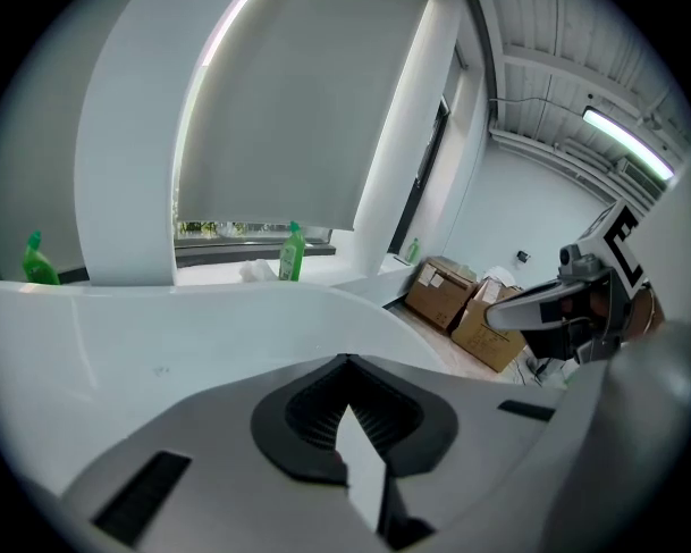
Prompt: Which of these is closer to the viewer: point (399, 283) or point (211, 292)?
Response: Point (211, 292)

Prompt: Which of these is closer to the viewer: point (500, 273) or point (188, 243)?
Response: Point (188, 243)

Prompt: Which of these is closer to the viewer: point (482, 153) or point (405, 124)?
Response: Point (405, 124)

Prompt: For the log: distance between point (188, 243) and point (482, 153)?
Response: About 304.9 cm

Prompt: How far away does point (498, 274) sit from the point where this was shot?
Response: About 103.1 cm

